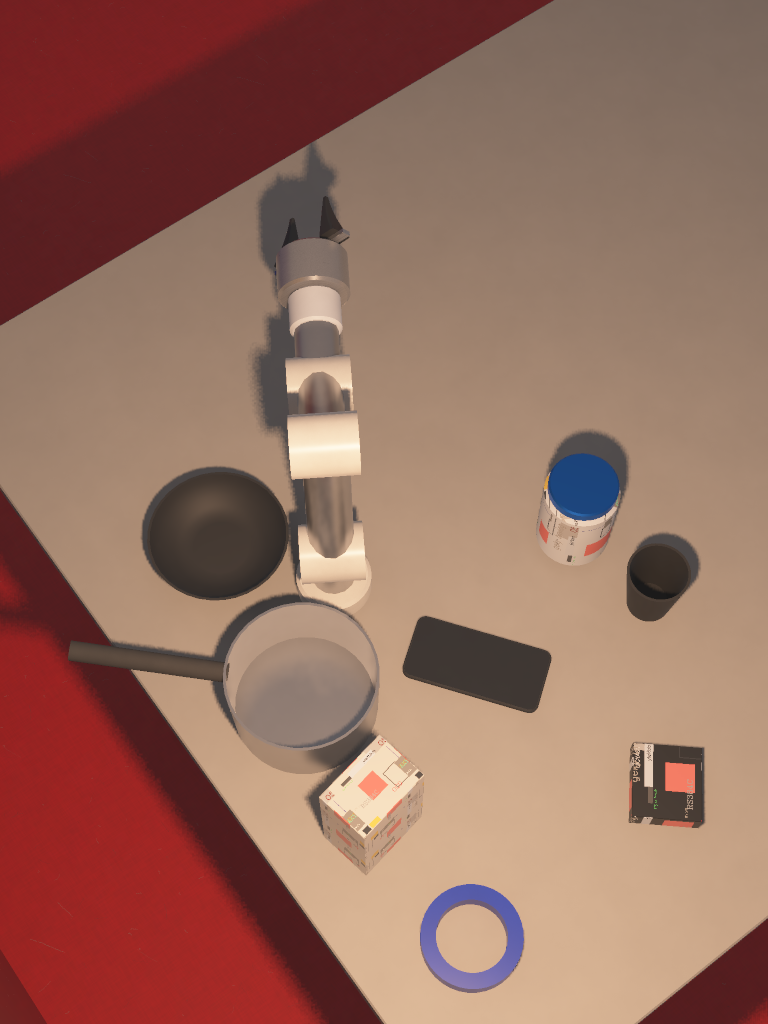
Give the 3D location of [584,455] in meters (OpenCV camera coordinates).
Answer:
(0.226, -0.064, 1.817)

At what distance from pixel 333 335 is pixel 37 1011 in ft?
3.882

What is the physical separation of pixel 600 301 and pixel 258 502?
52.0 centimetres

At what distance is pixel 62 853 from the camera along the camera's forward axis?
99.05 inches

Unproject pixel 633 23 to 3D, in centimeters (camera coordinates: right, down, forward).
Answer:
(35.1, -68.6, 226.7)

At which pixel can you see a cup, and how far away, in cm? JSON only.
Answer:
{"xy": [655, 580], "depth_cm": 188.3}

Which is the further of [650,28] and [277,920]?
[277,920]

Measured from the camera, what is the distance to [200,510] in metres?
1.928

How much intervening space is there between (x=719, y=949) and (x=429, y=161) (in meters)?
1.078

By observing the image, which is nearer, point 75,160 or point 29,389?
point 29,389

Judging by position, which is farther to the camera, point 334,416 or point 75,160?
point 75,160

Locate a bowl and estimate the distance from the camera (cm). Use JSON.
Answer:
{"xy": [218, 536], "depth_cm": 191.8}

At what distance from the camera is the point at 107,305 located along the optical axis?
2.064 metres

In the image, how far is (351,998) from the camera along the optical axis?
2420 mm

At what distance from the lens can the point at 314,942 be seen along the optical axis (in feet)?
8.057

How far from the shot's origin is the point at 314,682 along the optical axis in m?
1.838

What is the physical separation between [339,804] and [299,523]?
0.423 meters

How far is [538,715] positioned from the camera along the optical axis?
1.824 meters

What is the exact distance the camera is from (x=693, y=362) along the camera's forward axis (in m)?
2.026
